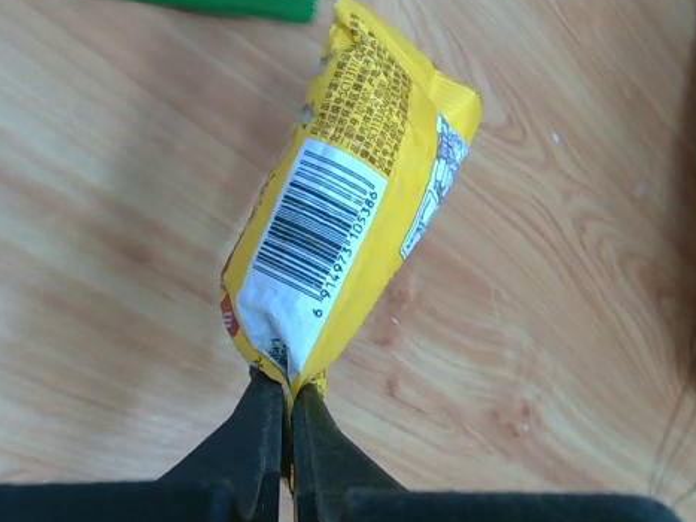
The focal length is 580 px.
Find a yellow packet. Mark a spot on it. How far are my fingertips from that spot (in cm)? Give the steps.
Where the fingertips would meet: pixel (287, 391), depth ~ 14.9 cm
Yellow packet: pixel (359, 182), depth ~ 12.6 cm
Forward = object depth - fingertip depth = 12.6 - 14.9 = -2.3 cm
Right of the fingertips ~ 1.6 cm
Down from the fingertips ~ -4.8 cm
Total distance = sqrt(forward**2 + right**2 + down**2) = sqrt((-2.3)**2 + 1.6**2 + (-4.8)**2) = 5.6 cm
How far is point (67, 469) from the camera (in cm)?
18.6
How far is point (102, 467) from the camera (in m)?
0.19
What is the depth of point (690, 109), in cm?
30.4
